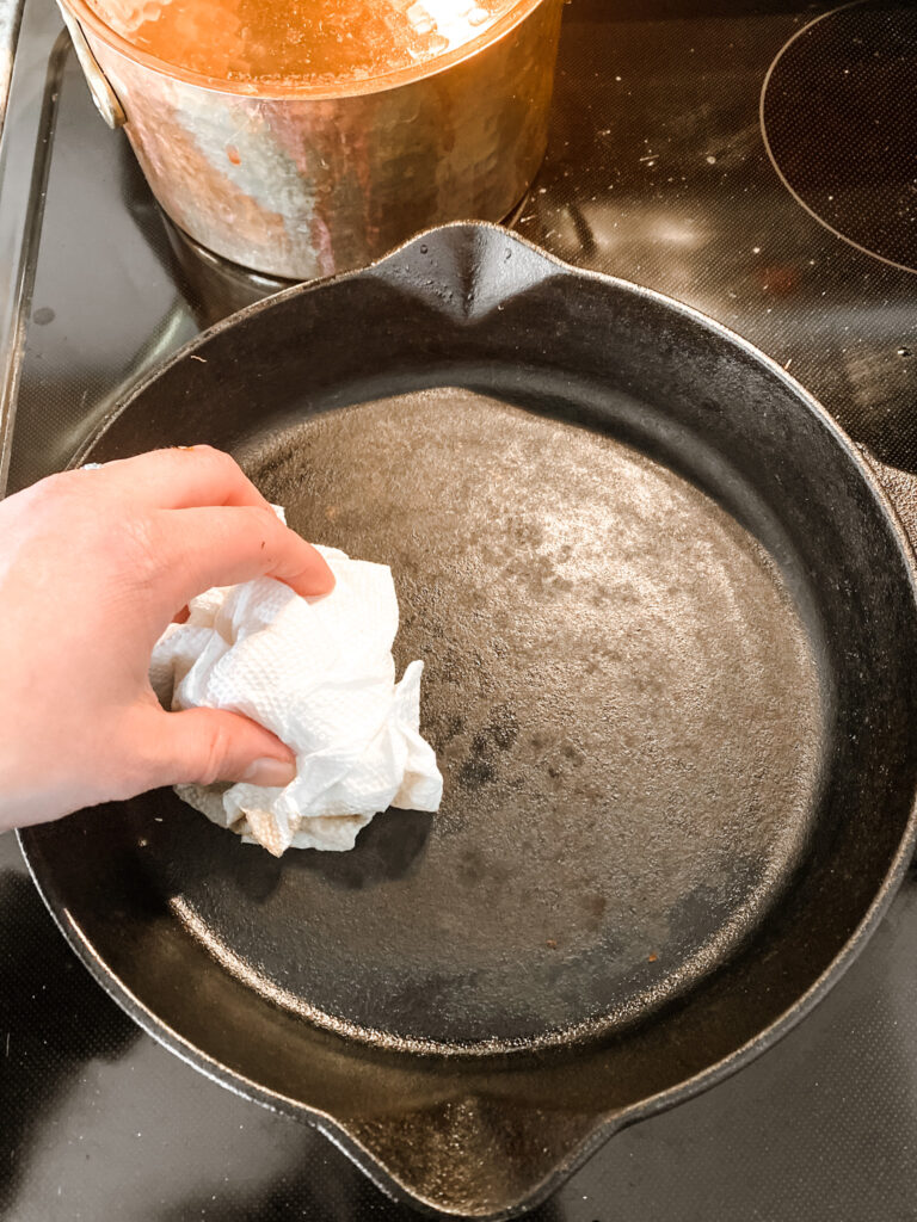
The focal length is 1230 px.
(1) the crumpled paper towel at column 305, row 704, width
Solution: around 9.4 cm
